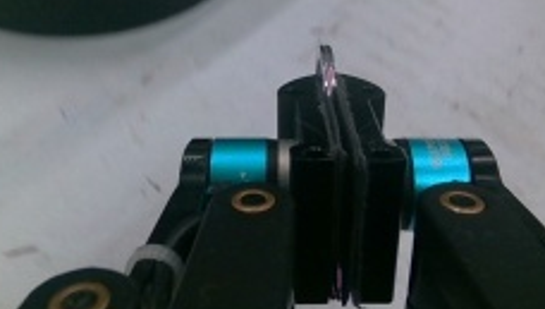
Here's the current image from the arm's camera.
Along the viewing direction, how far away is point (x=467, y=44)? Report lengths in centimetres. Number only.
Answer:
20.8
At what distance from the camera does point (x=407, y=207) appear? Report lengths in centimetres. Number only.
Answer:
8.7
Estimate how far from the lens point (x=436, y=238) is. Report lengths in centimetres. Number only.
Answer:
7.1
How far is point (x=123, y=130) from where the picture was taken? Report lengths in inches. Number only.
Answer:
6.6
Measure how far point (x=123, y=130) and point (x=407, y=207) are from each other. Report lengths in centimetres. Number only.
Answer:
10.9
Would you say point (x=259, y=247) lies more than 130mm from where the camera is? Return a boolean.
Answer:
false
